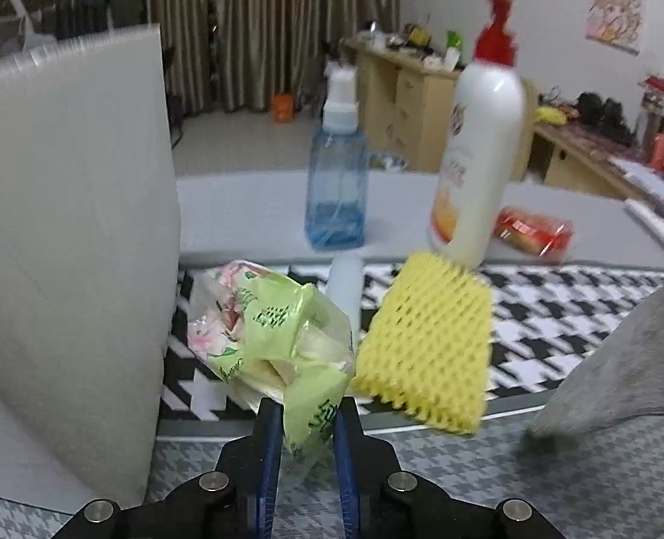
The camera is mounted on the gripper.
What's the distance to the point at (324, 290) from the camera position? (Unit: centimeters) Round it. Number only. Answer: 25
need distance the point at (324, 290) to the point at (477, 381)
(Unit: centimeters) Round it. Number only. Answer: 11
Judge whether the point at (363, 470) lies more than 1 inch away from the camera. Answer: yes
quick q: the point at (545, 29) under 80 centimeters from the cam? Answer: no
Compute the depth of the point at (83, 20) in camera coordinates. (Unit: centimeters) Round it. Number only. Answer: 240
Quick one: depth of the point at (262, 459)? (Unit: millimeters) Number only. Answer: 83
